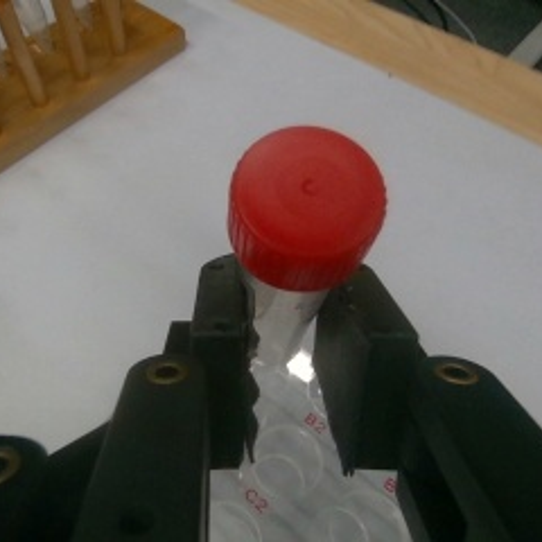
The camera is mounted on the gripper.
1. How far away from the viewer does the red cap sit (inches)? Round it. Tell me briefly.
Depth: 2 in.
